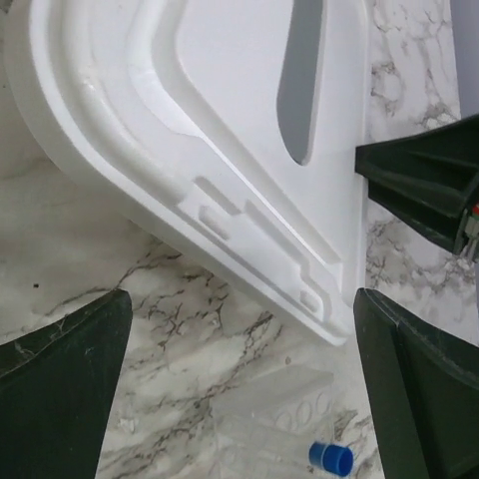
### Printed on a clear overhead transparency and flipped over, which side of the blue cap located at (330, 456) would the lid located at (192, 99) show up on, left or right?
Right.

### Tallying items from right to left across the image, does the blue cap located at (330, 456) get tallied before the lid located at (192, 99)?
Yes.

